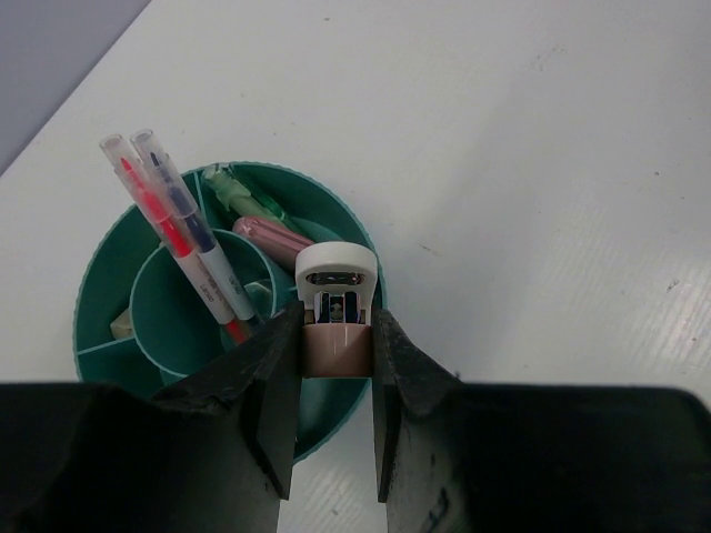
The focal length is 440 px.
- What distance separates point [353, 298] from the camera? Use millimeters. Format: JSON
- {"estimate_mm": 143}
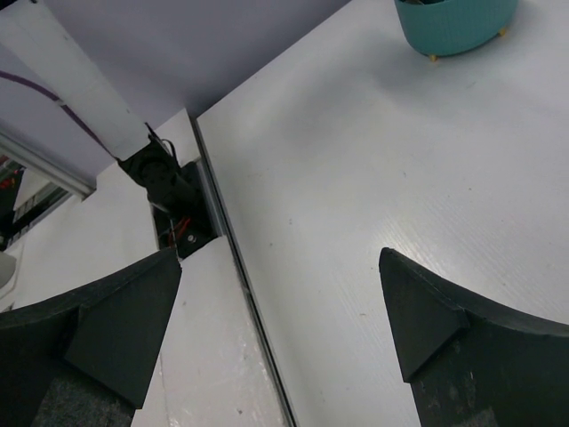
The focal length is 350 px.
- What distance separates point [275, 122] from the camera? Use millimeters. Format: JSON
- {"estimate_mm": 603}
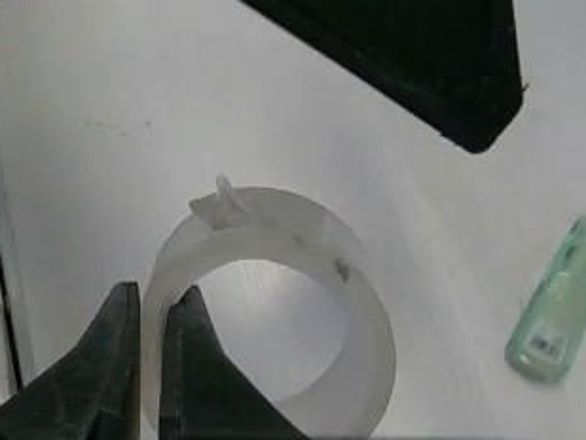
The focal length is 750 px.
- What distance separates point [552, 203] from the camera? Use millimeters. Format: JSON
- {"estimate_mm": 398}
